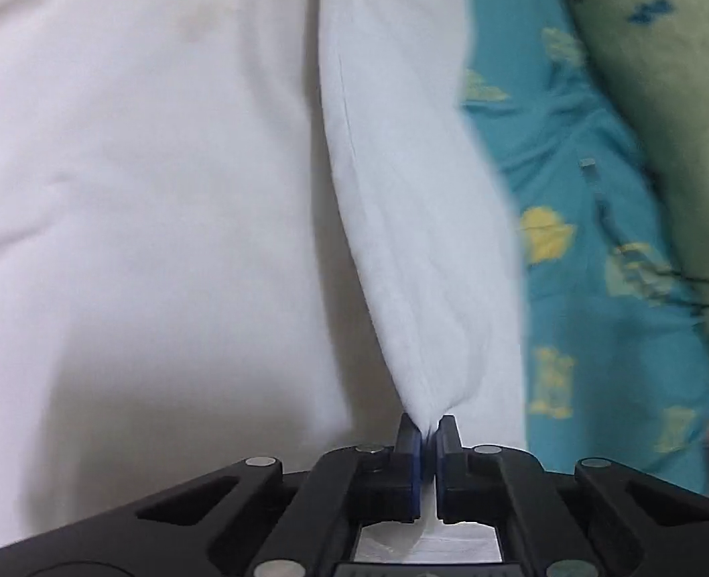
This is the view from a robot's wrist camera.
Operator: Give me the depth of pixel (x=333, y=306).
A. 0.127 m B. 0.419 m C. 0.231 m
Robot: C. 0.231 m
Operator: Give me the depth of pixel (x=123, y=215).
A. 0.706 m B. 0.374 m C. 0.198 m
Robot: C. 0.198 m
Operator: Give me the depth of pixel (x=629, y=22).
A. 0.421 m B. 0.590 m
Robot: A. 0.421 m
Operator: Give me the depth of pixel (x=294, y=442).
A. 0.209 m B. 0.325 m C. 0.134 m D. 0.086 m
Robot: A. 0.209 m
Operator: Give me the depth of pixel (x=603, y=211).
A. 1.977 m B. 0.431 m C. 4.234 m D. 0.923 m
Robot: B. 0.431 m
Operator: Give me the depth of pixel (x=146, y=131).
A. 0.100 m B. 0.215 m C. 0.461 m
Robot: B. 0.215 m
